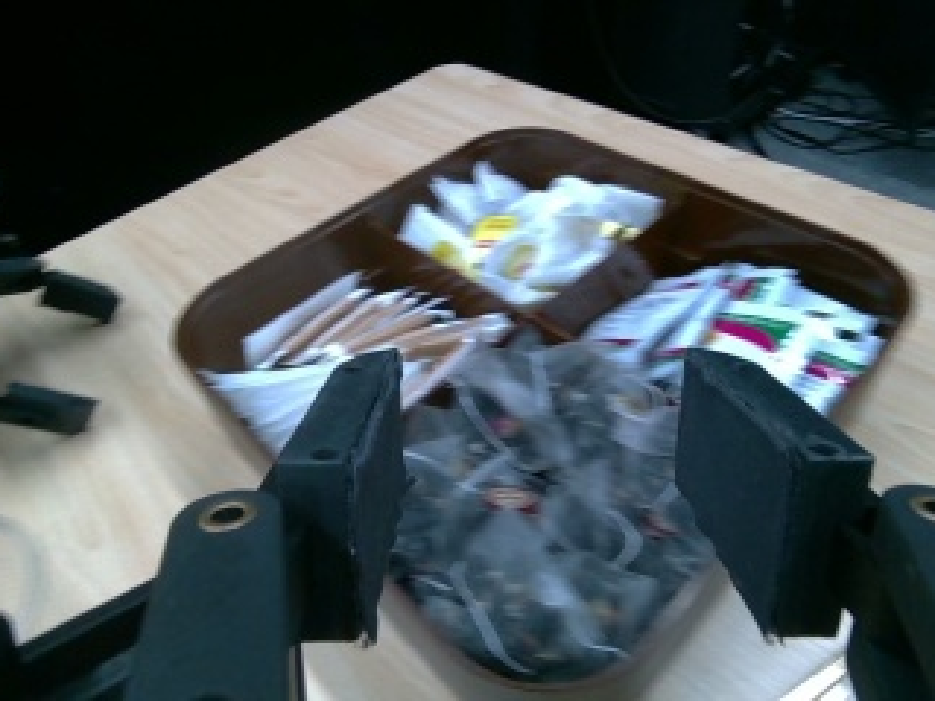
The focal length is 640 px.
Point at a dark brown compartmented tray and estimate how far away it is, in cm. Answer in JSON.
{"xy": [714, 226], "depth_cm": 33.8}
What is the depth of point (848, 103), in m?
1.79
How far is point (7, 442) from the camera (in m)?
0.33
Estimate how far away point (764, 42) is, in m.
1.71
